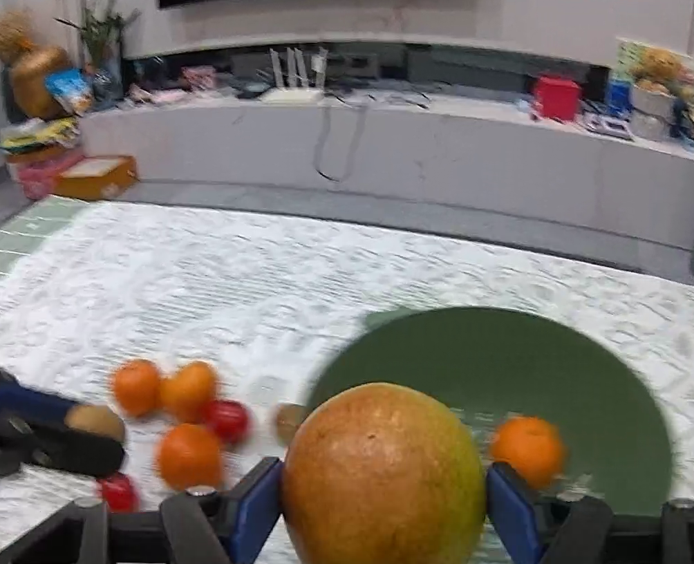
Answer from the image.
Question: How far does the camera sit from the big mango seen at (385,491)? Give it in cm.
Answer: 10.9 centimeters.

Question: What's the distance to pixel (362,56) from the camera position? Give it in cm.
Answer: 173.8 centimeters.

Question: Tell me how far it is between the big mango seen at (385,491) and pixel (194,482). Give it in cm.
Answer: 21.3 centimeters.

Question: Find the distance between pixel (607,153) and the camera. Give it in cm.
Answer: 136.9 centimeters.

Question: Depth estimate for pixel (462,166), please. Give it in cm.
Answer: 156.1 centimeters.

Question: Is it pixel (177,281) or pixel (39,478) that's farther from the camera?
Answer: Pixel (177,281).

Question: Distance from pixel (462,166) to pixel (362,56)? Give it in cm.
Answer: 57.2 centimeters.

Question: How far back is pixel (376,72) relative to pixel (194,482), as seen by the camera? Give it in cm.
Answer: 147.6 centimeters.

